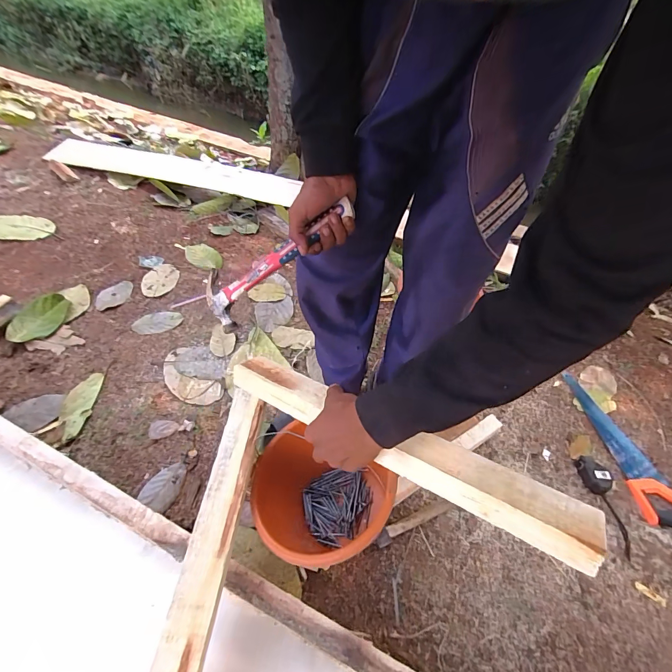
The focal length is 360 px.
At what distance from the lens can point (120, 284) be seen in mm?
1182

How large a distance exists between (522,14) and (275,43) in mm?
1458

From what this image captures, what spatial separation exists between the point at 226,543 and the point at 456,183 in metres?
0.605

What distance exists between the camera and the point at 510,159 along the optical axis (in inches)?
17.42

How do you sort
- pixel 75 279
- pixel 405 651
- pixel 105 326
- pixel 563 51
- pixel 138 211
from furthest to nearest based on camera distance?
pixel 138 211 > pixel 75 279 > pixel 105 326 > pixel 405 651 > pixel 563 51

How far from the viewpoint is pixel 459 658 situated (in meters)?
0.619

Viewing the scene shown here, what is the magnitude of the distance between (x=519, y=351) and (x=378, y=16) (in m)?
0.407

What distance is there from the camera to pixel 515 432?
0.938 meters

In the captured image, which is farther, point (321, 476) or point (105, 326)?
point (105, 326)

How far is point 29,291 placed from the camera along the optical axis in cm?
112.7

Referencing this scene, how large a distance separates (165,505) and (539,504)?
27.42 inches

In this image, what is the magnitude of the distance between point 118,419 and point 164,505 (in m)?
0.256

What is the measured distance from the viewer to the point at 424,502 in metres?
0.788

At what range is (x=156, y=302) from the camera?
1.136m

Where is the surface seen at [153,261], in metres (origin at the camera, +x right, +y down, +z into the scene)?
(-0.646, -0.263, 1.268)

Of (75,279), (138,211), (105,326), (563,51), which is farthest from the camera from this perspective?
(138,211)

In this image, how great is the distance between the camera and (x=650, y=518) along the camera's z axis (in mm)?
805

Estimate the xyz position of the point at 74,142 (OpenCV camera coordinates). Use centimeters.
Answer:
(-140.2, -104.1, 191.7)

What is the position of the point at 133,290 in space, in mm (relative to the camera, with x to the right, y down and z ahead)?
(-658, -147, 1160)

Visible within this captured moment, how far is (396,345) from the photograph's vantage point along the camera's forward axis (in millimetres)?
728

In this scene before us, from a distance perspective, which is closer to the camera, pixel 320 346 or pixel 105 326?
pixel 320 346

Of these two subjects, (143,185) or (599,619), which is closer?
(599,619)

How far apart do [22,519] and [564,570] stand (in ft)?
3.598
